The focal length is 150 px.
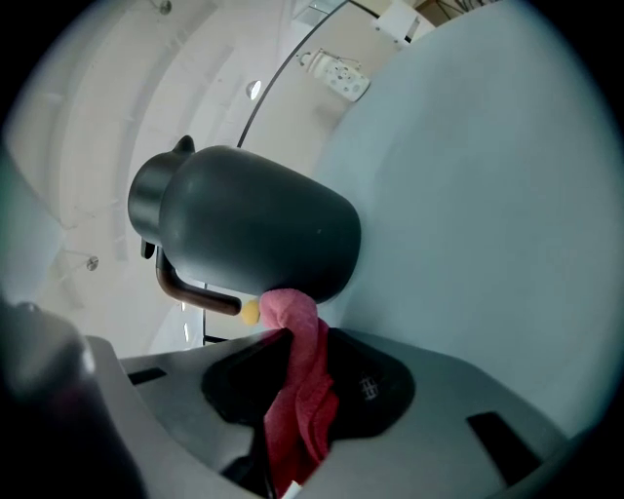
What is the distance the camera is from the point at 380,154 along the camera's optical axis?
0.483ft

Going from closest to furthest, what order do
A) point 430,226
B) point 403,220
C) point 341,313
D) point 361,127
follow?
point 430,226 < point 403,220 < point 341,313 < point 361,127

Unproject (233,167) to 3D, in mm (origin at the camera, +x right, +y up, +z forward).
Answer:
(-57, 64, 91)

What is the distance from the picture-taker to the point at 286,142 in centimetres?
37.6

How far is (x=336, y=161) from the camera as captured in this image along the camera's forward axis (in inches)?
10.59

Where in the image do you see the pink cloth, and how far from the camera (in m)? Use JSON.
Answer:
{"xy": [297, 374], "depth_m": 0.081}

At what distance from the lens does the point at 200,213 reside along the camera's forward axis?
3.26 inches

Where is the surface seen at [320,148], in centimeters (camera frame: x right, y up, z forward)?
(2.7, 33.4, 40.7)

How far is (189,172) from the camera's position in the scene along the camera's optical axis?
0.078m

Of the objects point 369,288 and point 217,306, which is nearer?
point 369,288

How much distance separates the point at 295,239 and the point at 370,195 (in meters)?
0.099

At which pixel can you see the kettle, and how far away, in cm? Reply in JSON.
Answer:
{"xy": [250, 229], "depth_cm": 9.6}

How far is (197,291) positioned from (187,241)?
0.092 metres

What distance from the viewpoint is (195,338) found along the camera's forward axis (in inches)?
178.31

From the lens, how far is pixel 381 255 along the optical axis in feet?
0.370

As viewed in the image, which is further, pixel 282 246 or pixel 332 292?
pixel 332 292

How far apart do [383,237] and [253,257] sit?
0.105 m

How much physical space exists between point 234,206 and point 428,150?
16.0cm

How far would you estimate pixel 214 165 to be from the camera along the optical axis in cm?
8.4
